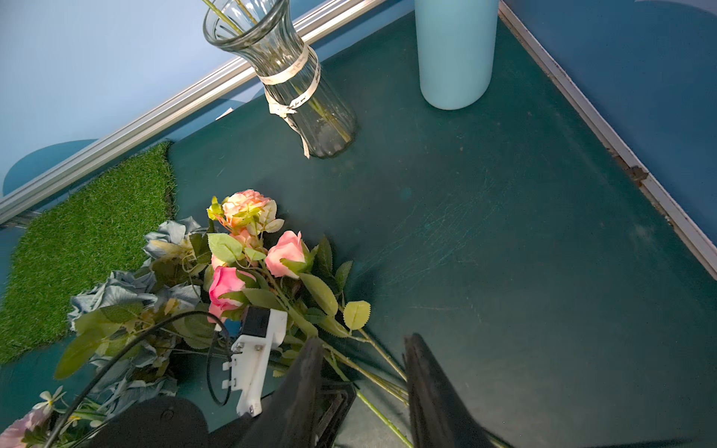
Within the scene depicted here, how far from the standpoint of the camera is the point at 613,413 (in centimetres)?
23.1

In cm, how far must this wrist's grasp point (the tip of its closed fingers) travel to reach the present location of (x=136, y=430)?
14.0

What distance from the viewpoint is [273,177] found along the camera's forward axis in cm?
45.6

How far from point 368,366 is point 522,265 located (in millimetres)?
216

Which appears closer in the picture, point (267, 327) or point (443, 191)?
point (267, 327)

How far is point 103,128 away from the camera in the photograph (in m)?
0.521

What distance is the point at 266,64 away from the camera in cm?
27.1

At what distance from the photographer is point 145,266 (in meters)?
0.396

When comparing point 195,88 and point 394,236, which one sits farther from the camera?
point 195,88

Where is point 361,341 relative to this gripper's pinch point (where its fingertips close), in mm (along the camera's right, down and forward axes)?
(0, 102, 224)

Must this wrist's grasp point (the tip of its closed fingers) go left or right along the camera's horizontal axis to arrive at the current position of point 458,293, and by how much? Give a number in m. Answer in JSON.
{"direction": "right", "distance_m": 0.117}

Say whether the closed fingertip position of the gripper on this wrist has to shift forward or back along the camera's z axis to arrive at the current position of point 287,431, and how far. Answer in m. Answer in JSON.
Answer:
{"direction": "back", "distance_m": 0.035}

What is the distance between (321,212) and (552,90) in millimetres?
366

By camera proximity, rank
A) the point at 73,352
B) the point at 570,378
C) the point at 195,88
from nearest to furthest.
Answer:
1. the point at 570,378
2. the point at 73,352
3. the point at 195,88

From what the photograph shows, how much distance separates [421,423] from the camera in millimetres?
68

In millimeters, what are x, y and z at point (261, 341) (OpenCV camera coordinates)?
(-94, 118, 246)

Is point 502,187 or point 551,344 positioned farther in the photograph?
point 502,187

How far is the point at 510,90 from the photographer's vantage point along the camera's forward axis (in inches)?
14.32

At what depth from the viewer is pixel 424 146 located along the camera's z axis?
1.246ft

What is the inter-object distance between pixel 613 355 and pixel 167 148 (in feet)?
2.681

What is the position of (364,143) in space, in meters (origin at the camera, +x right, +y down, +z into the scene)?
(0.011, -0.106, 0.416)

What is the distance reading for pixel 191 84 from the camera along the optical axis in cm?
48.3

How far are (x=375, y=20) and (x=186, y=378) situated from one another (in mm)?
651

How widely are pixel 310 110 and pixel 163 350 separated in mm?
380

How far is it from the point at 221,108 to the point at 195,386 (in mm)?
489

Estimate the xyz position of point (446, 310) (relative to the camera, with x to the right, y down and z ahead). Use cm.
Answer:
(10.6, 11.0, 30.1)

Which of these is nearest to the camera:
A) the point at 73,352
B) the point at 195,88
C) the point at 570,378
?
the point at 570,378
